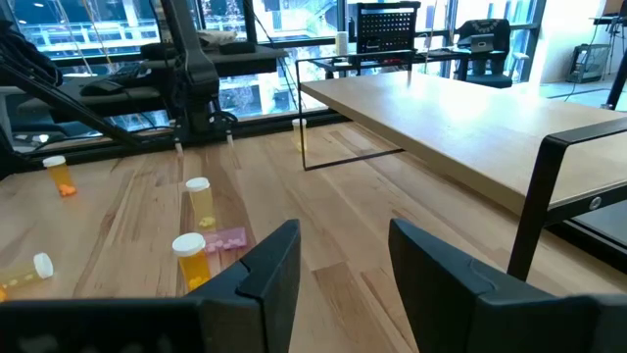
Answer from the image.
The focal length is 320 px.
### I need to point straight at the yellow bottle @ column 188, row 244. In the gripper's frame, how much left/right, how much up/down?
4.9 in left; 3.7 in down.

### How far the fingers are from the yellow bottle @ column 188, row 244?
About 8.2 in.

